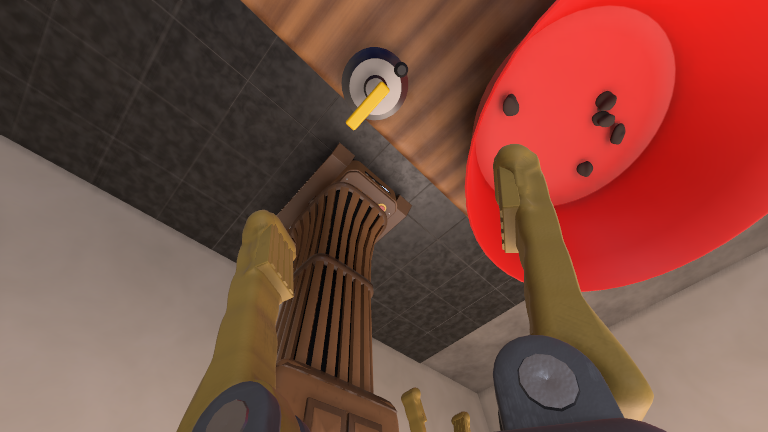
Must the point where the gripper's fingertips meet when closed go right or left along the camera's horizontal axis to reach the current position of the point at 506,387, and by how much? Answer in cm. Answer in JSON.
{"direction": "right", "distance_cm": 2.2}

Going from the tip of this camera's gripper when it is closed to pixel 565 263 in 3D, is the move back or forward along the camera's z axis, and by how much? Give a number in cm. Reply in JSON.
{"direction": "back", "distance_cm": 6.6}

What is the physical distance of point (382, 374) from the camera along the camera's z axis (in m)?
1.893

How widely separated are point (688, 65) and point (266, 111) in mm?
1258

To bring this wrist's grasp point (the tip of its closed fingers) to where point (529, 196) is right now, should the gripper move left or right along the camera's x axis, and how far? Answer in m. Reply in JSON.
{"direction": "right", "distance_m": 0.049}

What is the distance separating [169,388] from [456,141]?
1.339m

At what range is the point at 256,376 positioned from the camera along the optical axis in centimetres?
7.5

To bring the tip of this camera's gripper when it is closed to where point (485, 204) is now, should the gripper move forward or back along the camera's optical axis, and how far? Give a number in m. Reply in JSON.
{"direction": "forward", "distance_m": 0.319}

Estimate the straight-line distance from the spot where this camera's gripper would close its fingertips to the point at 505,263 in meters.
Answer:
0.343

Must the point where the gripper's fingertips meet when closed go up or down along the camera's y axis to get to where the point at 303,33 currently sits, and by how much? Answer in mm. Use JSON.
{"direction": "up", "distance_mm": 245}

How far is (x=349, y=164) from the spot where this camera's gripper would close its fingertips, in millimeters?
1123

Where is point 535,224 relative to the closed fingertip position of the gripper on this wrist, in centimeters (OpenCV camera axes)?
(4.5, 0.8, -5.2)

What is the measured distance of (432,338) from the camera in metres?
2.107

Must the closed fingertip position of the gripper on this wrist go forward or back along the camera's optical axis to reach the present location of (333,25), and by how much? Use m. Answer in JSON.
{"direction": "forward", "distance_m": 0.249}

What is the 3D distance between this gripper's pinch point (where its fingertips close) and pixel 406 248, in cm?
152.4

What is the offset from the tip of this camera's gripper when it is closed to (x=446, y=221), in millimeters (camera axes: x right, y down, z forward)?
(345, 36, 1420)

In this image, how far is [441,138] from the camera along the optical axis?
1.559 feet

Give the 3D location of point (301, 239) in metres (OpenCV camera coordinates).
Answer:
(-0.329, 0.094, 1.122)

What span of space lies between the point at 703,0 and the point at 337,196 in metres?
1.029

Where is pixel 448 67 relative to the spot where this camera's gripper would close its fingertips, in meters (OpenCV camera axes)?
(0.096, -0.215, 0.284)
